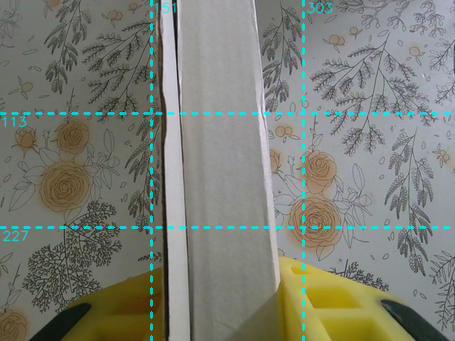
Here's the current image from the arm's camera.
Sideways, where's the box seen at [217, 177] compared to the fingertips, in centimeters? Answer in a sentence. For the fingers to line up with the box seen at [217, 177], the hand should shift 0.5 cm left.
